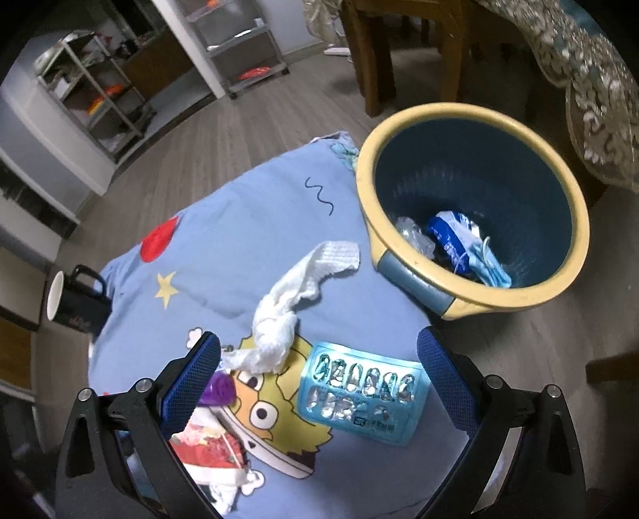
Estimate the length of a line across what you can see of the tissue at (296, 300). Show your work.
Physical span: about 13.3 cm
Endpoints: (243, 371), (343, 240)
Span in the image = sqrt((343 - 243)^2 + (371 - 240)^2) = 165 px
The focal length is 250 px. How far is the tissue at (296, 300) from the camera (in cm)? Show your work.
Distance from the camera = focal length * physical span / span in the image = 250 * 13.3 / 165 = 20.2 cm
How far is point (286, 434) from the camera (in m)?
0.168
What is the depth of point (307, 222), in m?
0.243
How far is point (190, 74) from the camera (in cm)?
198.6
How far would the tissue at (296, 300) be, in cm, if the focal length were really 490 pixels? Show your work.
Distance from the camera = focal length * physical span / span in the image = 490 * 13.3 / 165 = 39.5 cm
